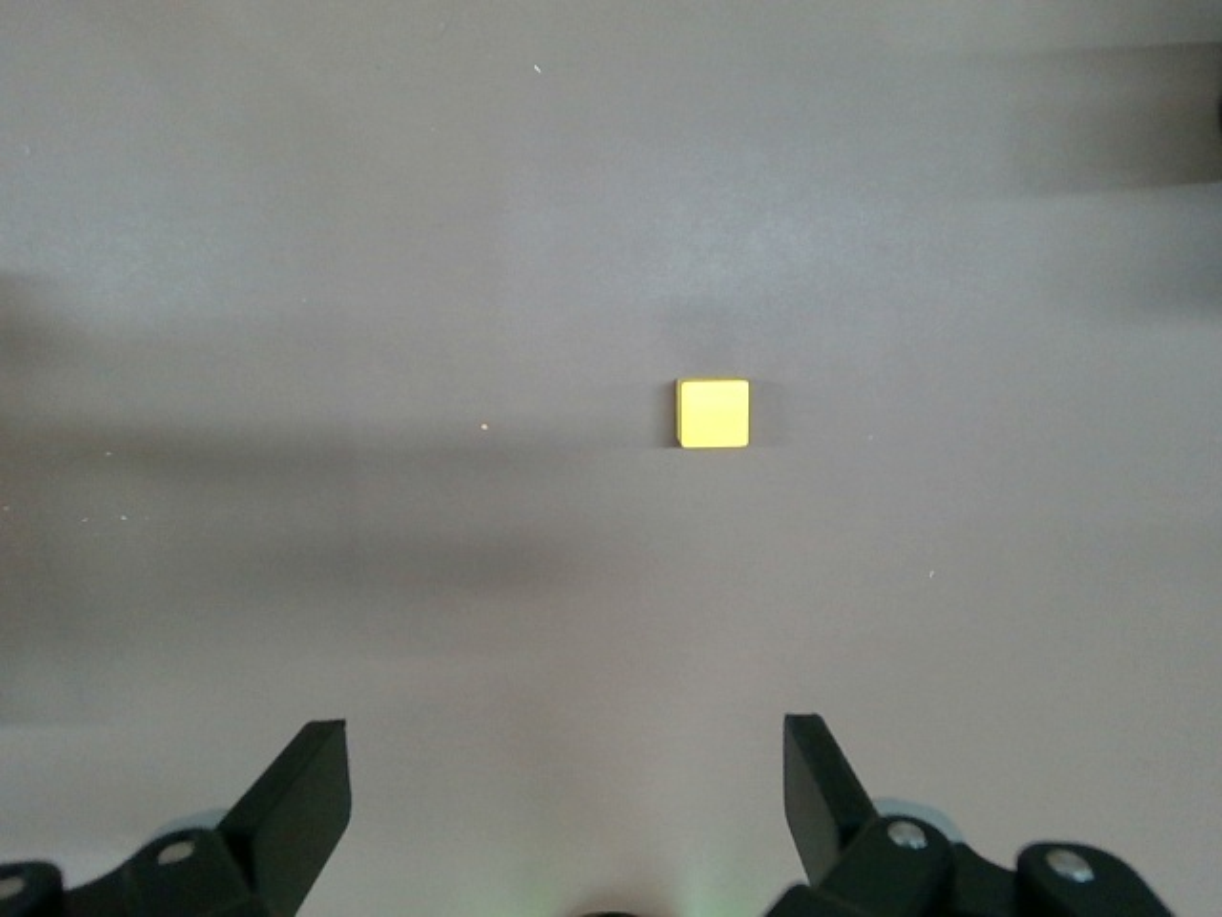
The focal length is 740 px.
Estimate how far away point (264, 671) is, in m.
0.637
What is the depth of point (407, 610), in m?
0.626
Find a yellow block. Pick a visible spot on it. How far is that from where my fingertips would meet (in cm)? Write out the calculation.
Where the fingertips would meet: at (566, 730), depth ≈ 16.4 cm
Yellow block: at (715, 405), depth ≈ 54.9 cm
Ahead = object depth - fingertip depth = 54.9 - 16.4 = 38.5 cm
Right of the fingertips ≈ 8.4 cm
Down from the fingertips ≈ -10.1 cm
Distance = √(ahead² + right² + down²) = √(38.5² + 8.4² + (-10.1)²) = 40.7 cm
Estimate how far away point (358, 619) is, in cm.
62.8
